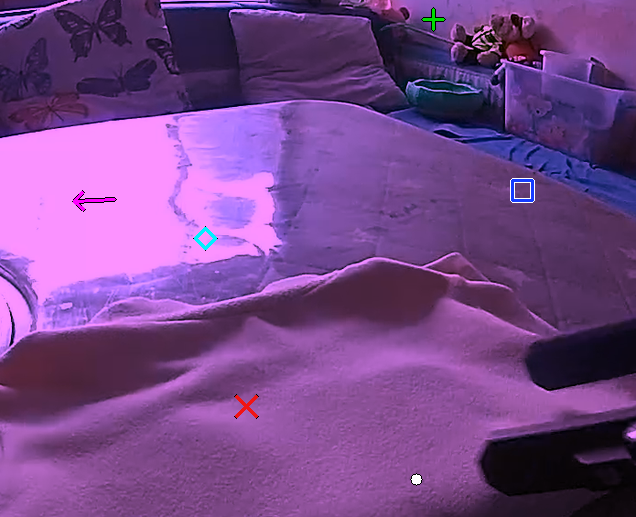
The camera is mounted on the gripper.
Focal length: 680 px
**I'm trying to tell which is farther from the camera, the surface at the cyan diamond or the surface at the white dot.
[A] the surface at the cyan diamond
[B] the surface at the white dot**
[A] the surface at the cyan diamond

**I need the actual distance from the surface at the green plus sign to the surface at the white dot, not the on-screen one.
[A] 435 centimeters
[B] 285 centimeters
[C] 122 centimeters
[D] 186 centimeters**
[B] 285 centimeters

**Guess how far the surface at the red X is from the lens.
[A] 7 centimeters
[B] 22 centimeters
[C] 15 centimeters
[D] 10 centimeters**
[B] 22 centimeters

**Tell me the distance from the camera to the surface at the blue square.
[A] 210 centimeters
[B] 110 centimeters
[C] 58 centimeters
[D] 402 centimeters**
[C] 58 centimeters

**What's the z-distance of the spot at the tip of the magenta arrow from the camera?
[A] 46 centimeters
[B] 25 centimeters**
[A] 46 centimeters

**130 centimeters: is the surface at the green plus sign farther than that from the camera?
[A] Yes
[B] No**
[A] Yes

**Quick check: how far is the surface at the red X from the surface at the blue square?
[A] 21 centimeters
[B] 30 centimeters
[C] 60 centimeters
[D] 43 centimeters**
[D] 43 centimeters

